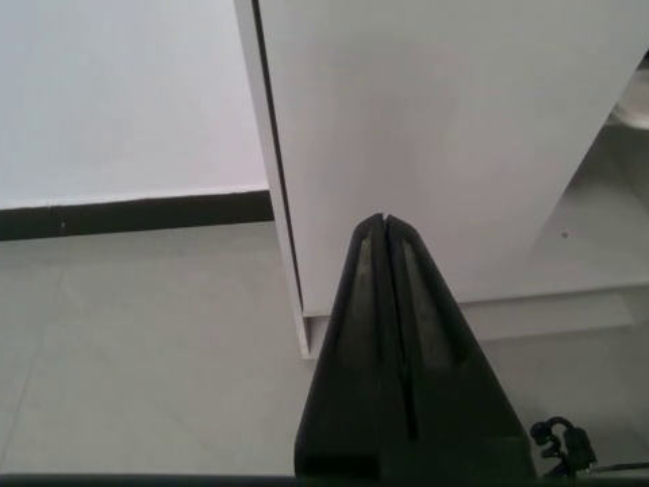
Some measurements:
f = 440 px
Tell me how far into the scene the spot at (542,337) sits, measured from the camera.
60.3 cm
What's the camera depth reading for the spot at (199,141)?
59.9 cm
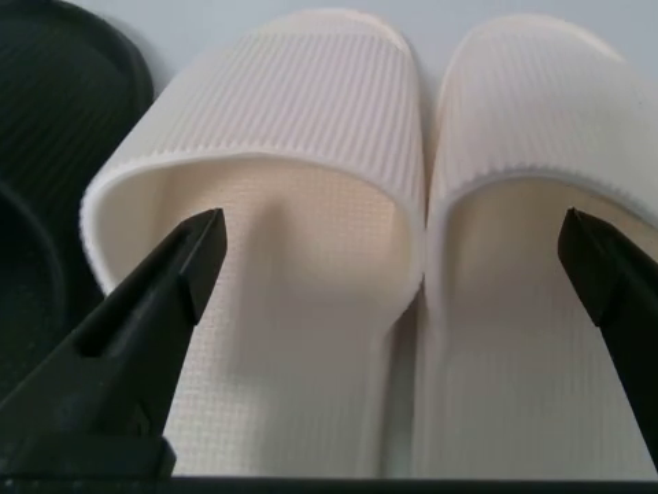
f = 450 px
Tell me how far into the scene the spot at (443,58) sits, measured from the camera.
21.3 cm
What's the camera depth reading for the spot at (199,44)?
21.7 cm
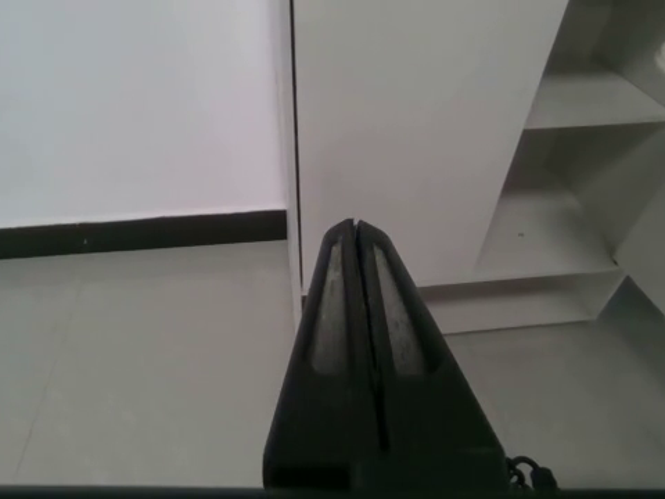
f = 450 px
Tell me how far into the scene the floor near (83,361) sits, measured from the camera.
64.7 cm
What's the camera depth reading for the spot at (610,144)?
63.4 cm
